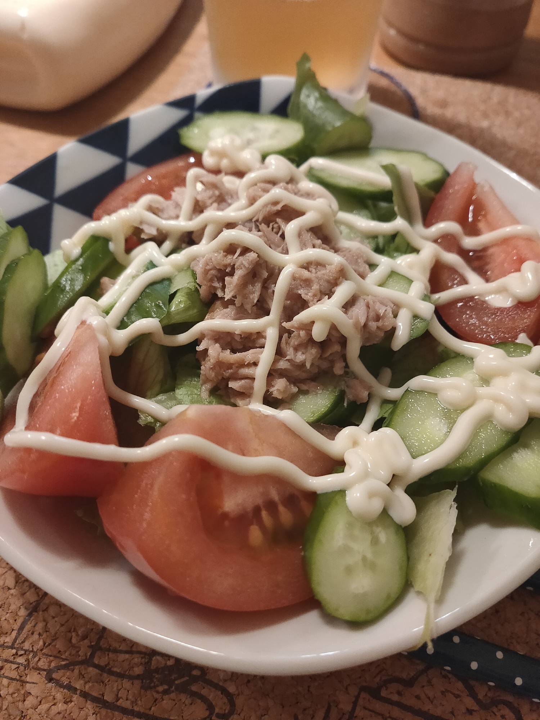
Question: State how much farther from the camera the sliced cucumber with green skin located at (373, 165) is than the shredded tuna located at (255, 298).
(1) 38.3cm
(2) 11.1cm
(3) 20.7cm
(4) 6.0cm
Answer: (4) 6.0cm

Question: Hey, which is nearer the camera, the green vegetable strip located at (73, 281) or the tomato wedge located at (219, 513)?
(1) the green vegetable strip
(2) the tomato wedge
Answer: (2) the tomato wedge

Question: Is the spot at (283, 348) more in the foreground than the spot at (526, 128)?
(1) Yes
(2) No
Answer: (1) Yes

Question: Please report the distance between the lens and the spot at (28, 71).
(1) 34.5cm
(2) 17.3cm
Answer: (1) 34.5cm

